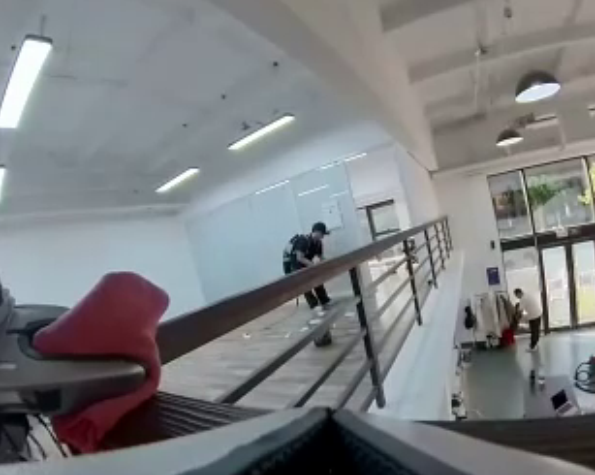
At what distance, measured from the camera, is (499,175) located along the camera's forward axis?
5.98 m

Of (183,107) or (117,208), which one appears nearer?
(183,107)

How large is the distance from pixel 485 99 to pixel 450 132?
1215 millimetres

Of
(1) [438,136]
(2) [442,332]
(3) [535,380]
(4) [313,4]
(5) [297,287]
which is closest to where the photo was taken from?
(5) [297,287]

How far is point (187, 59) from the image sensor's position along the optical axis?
10.813 feet

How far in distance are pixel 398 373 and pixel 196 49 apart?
3.91 m

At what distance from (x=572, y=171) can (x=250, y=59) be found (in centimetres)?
710.5

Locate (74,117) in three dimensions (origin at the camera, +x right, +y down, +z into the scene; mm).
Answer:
(-3169, -1741, 3597)

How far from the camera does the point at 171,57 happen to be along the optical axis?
318.0 cm

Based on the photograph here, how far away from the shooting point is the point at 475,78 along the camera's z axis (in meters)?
4.21

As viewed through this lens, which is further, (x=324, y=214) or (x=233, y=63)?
(x=324, y=214)

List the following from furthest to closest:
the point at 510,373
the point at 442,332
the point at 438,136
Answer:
the point at 438,136
the point at 510,373
the point at 442,332

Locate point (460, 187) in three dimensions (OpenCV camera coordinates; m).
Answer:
(3.840, -1.273, 6.332)

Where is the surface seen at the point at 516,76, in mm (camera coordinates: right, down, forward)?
(3918, -3102, 4233)

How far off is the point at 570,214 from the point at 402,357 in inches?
262.93

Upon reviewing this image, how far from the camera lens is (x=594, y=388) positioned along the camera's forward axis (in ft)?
10.39

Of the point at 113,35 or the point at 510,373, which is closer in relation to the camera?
the point at 113,35

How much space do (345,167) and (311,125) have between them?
104.6 cm

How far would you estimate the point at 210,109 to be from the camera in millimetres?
4566

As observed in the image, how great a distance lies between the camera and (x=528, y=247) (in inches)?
225.57

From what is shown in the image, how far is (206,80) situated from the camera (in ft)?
12.57

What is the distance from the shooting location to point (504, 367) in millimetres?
4885

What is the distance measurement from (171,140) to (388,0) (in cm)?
414.9
